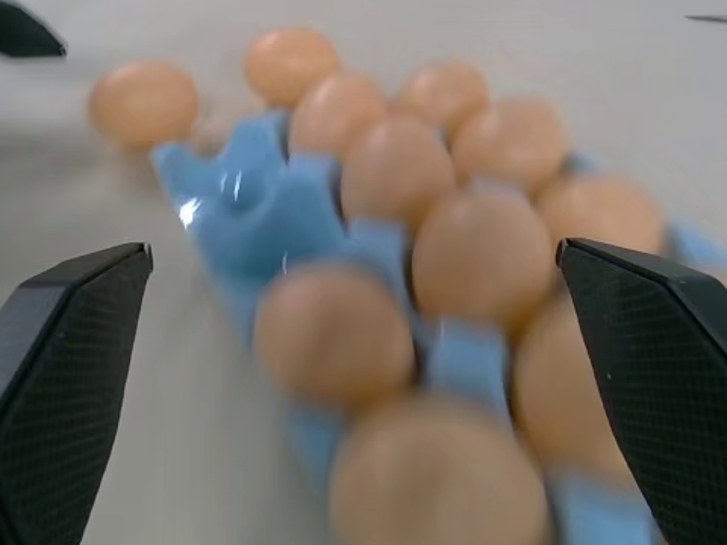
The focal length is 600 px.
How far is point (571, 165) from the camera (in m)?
0.221
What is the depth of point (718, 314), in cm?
6.9
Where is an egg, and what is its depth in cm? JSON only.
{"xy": [435, 489], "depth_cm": 12.3}
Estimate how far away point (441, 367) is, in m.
0.153
